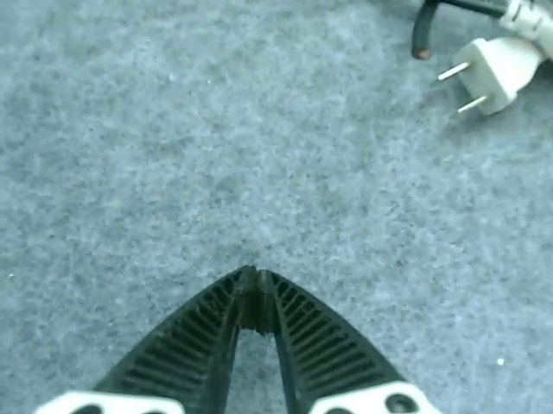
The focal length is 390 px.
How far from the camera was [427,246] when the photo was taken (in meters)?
0.131

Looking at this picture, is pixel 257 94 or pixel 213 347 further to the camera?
pixel 257 94

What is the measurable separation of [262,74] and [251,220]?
5.1 centimetres

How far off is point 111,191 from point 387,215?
0.307 feet

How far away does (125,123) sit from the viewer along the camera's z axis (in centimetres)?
13.4

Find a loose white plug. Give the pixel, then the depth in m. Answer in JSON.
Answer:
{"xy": [493, 73], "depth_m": 0.126}

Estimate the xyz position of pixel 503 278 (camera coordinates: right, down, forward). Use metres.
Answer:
(0.072, 0.024, 0.130)

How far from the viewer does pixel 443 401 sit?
0.127 meters

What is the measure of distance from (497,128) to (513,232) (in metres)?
0.036

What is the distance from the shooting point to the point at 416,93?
13.6 cm

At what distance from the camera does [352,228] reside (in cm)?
13.1

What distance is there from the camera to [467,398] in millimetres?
127

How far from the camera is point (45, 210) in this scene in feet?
0.427

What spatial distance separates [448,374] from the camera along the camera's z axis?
128 millimetres

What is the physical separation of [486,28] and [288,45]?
7.1 cm

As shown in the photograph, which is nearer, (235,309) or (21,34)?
(235,309)

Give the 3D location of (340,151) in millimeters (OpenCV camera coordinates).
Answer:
(19, -19, 134)
